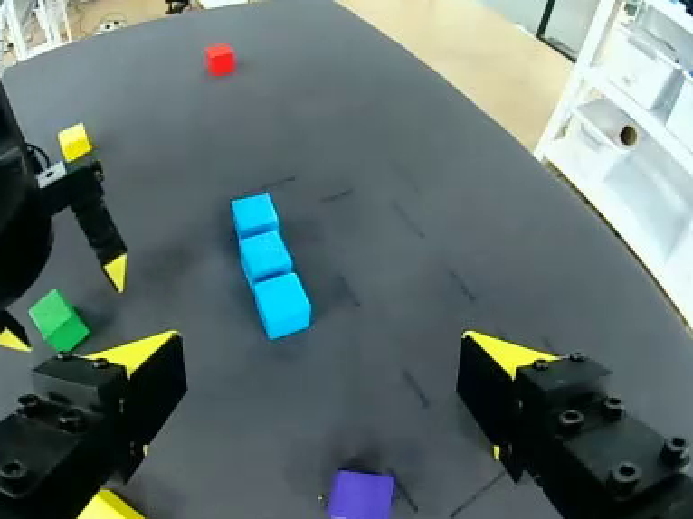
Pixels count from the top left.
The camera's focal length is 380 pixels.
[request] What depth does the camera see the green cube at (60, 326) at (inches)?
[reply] 7.9in, roughly.
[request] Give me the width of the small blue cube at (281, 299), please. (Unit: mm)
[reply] The small blue cube at (281, 299): about 32mm.
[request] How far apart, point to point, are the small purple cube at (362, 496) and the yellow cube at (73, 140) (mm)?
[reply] roughly 394mm
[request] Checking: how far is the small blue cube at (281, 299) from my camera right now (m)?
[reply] 0.238m.
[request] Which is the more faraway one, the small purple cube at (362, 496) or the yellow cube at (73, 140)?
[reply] The more distant is the yellow cube.
